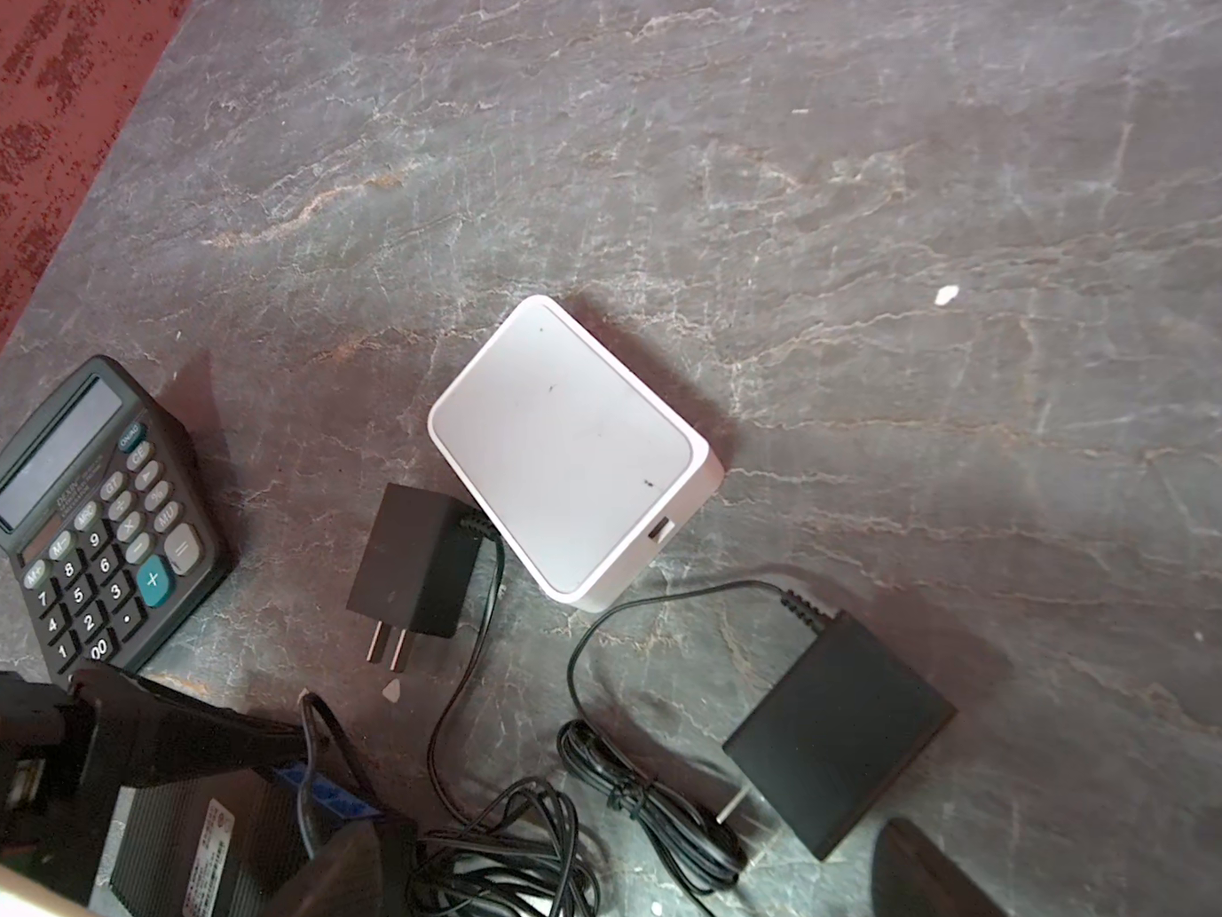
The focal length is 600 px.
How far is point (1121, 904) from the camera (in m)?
0.140
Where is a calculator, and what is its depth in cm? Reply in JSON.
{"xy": [86, 501], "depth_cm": 32.1}
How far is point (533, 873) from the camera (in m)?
0.195
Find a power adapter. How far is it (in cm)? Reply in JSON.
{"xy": [423, 541], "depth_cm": 22.0}
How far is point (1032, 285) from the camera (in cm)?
18.5
